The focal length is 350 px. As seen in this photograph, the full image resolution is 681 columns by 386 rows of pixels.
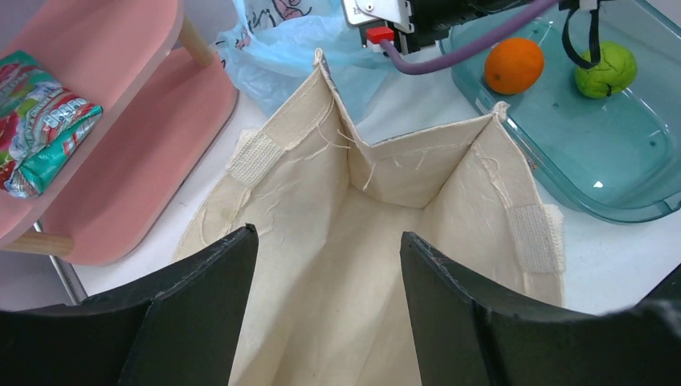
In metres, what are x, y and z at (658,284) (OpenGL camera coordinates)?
(0.401, -0.109, -0.431)

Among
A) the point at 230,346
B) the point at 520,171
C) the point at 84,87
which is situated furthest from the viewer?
the point at 84,87

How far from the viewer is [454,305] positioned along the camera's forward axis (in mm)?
80

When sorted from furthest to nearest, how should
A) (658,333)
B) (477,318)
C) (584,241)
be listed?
(584,241), (477,318), (658,333)

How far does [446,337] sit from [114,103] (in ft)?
1.361

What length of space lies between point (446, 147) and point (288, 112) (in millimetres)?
108

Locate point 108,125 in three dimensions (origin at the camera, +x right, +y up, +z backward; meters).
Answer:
(-0.252, 0.078, -0.376)

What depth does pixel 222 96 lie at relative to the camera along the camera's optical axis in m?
0.558

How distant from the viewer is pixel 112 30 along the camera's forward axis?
1.308 feet

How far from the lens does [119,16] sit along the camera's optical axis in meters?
0.403

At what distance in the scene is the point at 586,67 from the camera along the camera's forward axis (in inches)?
18.21

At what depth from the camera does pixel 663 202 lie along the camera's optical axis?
1.248 ft

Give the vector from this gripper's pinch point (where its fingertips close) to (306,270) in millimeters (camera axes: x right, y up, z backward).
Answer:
(-24, -49, -163)

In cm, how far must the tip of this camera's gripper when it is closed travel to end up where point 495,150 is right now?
12.7

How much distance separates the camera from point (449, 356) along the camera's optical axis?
0.270 feet

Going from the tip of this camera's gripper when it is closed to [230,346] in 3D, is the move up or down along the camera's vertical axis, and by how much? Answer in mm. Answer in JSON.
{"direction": "down", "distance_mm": 34}

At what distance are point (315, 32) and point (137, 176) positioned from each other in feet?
1.183

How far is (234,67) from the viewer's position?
1.476 ft

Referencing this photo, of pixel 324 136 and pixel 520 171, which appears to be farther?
pixel 324 136

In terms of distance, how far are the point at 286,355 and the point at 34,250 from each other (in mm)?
367

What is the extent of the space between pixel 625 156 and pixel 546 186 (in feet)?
0.429

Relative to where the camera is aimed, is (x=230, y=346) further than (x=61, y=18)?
No

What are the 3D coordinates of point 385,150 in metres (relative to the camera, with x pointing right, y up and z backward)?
(0.030, 0.029, -0.220)

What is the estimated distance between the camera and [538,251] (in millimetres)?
198

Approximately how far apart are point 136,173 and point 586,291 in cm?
65.8

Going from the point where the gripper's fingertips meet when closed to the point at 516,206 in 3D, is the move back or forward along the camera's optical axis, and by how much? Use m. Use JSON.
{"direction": "forward", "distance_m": 0.058}
